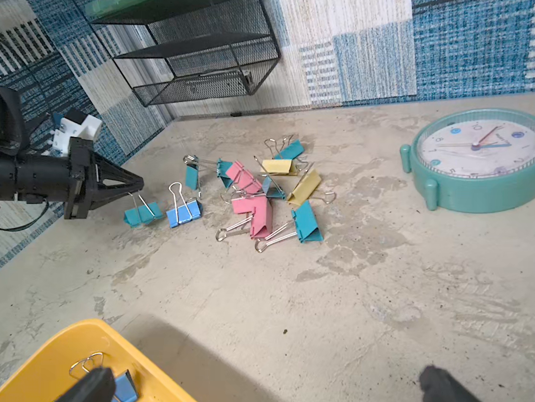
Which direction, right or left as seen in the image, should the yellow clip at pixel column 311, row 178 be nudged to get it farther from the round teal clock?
Left.
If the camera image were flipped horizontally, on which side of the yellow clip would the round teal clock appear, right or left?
Left.
